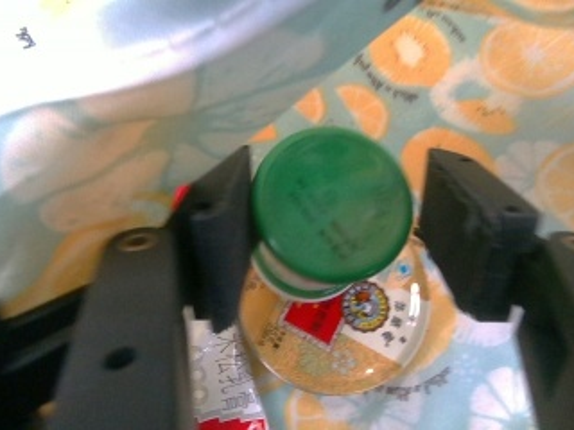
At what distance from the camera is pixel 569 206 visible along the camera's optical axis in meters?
0.171

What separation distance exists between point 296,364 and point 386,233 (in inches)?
2.73

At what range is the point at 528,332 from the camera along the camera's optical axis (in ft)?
0.230

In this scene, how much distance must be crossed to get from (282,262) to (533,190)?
15.4cm

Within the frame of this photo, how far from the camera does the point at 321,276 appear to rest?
8.0 centimetres

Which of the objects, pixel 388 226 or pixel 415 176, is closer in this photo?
pixel 388 226

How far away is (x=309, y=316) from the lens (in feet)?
0.446

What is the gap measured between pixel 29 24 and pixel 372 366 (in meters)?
0.212

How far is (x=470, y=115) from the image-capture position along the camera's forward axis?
193 millimetres

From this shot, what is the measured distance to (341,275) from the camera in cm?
8.0

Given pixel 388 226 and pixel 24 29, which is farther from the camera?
pixel 24 29

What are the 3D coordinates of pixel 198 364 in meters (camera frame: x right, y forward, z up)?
(-0.030, 0.135, -0.051)

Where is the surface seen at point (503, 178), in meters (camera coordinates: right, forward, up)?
(0.105, 0.182, 0.018)

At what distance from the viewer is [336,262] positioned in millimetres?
81

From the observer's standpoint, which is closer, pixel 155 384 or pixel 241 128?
pixel 155 384

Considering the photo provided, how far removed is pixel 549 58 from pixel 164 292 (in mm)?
226

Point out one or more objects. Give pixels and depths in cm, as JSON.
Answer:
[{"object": "jar", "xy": [330, 269], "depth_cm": 8.0}]

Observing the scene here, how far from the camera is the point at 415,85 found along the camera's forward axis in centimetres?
20.0
